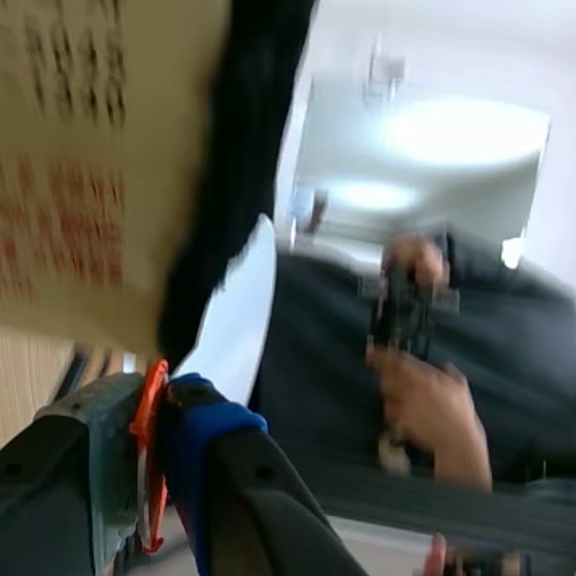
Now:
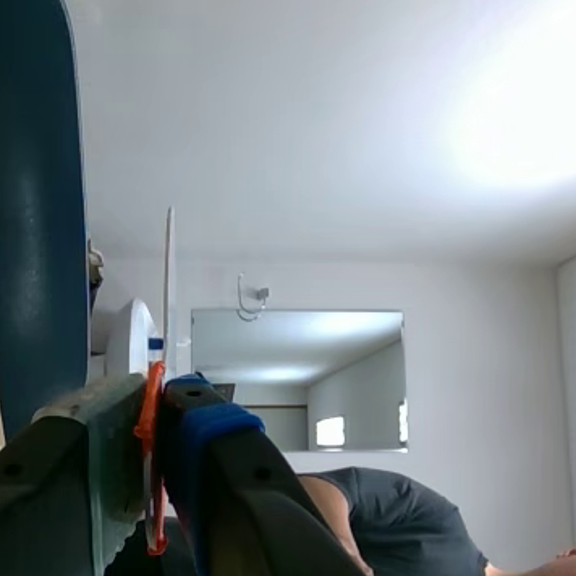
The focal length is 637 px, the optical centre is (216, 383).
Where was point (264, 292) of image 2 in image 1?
[400, 66]
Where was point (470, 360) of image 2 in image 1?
out of view
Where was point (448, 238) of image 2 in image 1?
out of view
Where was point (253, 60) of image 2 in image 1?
out of view
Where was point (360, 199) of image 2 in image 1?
out of view
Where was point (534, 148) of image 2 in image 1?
out of view
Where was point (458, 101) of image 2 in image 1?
out of view
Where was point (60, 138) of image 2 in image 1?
out of view
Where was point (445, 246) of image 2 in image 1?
out of view
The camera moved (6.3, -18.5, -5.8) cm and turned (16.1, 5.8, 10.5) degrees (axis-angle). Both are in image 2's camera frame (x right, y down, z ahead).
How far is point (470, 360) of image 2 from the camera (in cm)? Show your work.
In image 1: out of view, so can't triangulate
Depth by eye: about 282.6 cm
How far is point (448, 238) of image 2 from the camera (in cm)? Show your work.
In image 1: out of view, so can't triangulate
Depth by eye: about 258.3 cm
